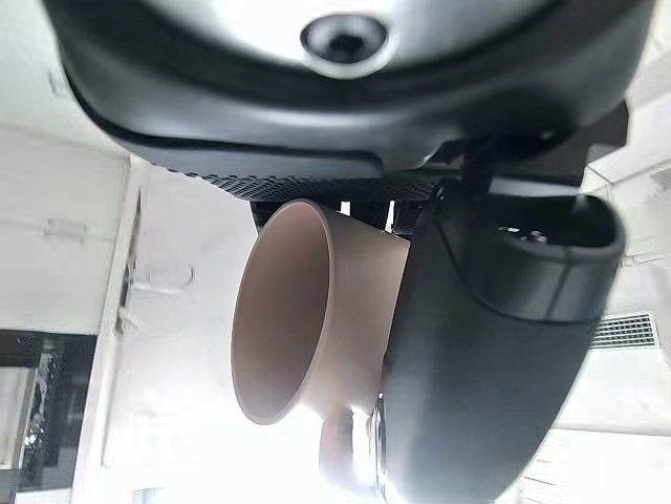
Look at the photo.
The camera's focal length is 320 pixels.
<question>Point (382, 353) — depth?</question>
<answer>That's 9.4 centimeters.</answer>
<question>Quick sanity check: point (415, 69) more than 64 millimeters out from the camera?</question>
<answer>no</answer>
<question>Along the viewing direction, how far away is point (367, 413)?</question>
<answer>It's about 9.3 centimeters away.</answer>
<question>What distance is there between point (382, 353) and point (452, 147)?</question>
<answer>About 6.0 centimeters apart.</answer>
